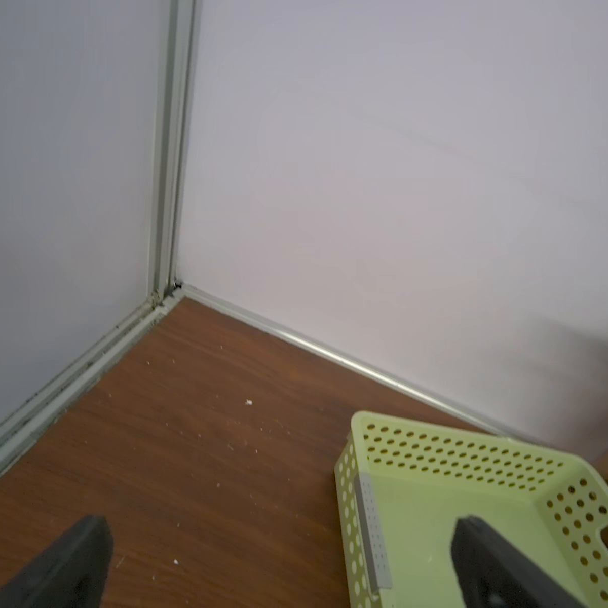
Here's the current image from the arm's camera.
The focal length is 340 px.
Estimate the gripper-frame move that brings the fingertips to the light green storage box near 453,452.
right 7.7 in, then down 8.4 in, then forward 8.9 in
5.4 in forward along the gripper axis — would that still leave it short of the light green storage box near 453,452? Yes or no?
yes
